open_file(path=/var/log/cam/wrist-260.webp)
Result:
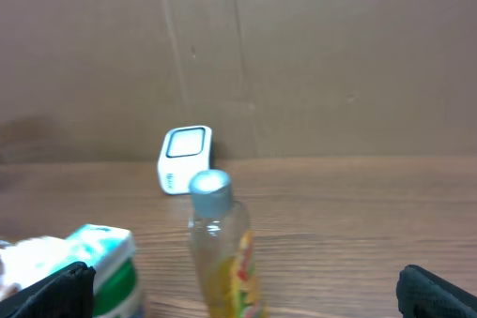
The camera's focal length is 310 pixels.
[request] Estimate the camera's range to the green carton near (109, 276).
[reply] 24.9 cm
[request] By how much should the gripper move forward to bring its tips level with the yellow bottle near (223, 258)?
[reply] 10.4 cm
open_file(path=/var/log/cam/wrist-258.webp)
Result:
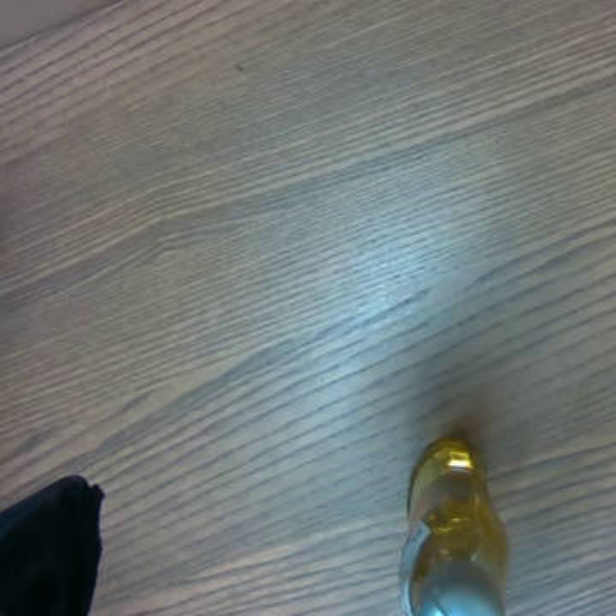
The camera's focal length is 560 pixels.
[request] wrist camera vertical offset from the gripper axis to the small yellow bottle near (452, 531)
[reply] Down by 9.4 cm
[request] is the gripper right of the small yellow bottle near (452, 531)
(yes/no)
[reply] No
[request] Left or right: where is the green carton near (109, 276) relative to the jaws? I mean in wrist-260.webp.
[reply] Left
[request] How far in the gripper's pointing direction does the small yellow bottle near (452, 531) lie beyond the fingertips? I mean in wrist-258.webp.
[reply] 8.4 cm
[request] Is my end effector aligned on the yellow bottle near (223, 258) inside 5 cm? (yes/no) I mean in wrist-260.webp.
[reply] No
